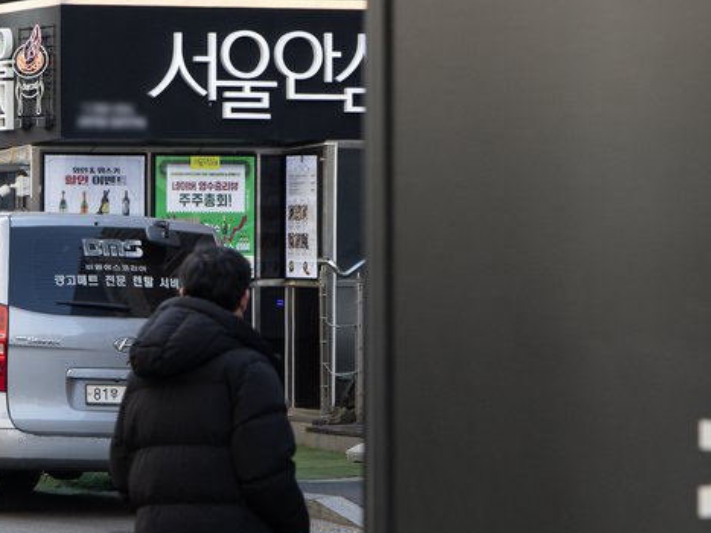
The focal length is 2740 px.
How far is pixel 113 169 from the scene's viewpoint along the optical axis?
26.0 meters

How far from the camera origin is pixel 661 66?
7.45 feet

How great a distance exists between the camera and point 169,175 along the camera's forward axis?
2582 cm

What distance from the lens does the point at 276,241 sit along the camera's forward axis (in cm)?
2579

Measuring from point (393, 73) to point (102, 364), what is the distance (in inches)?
614

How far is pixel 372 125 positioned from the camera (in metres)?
2.66

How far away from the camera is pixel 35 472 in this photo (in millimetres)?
18716

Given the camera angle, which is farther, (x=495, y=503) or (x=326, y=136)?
(x=326, y=136)

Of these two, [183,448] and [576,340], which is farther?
[183,448]

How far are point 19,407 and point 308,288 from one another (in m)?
7.88

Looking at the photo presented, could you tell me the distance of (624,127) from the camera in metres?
2.31

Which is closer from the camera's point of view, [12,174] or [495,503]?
[495,503]

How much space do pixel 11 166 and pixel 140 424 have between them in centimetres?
1968

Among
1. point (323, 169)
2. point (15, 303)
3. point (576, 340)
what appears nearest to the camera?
point (576, 340)

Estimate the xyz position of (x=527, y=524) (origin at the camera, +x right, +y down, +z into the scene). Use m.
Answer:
(0.15, 0.23, 2.44)

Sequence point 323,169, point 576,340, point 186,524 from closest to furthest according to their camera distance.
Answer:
point 576,340 < point 186,524 < point 323,169

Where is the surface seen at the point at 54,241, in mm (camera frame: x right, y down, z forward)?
(-2006, -167, 18179)

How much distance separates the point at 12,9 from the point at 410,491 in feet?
80.8

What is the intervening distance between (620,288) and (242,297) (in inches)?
199

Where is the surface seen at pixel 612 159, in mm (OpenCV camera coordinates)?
(218, -91, 2329)

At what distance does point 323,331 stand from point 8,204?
6065 mm

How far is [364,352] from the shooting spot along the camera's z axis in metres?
2.75

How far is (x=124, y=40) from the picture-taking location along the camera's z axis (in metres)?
25.8
